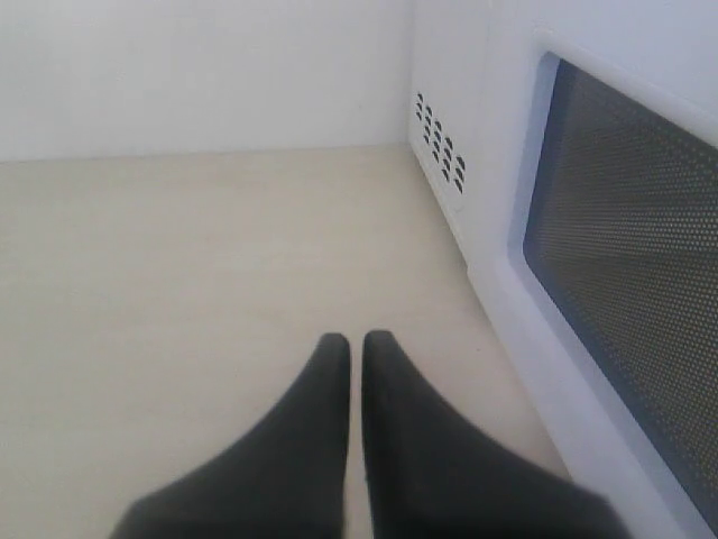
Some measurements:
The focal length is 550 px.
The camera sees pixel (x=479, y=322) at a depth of 40.8 centimetres.
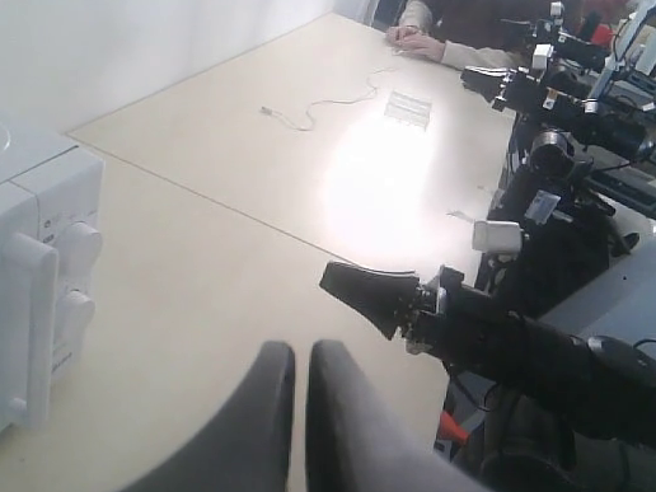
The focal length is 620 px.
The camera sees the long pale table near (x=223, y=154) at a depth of 110.8 centimetres.
